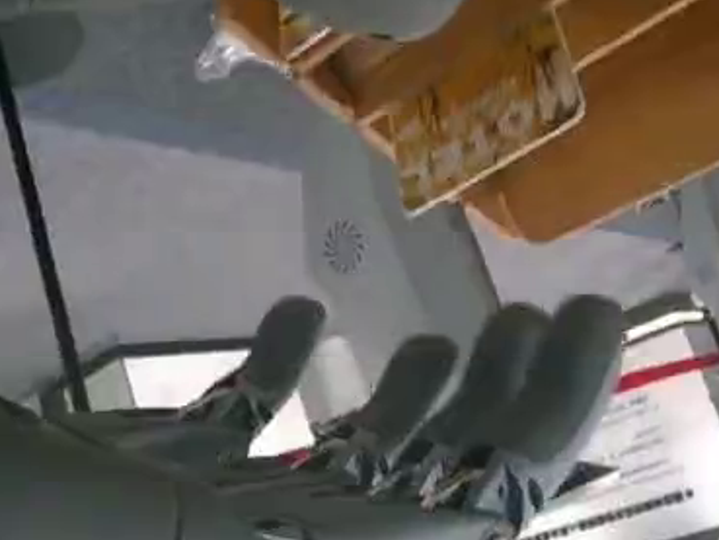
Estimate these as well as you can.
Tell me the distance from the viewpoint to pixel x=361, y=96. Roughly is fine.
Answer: About 25 cm.
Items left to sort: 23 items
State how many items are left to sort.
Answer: 23 items
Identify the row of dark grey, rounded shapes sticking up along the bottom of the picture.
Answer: They are the fingers of a robot hand.
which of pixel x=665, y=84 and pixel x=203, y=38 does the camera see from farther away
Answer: Pixel x=203, y=38.
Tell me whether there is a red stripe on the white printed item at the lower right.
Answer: Yes, a red stripe runs across the white printed item.
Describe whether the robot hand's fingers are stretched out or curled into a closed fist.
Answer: The fingers are stretched out rather than curled into a fist.
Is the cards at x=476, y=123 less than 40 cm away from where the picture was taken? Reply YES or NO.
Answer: YES.
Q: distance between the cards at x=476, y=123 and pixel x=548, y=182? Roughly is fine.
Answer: About 8 cm.
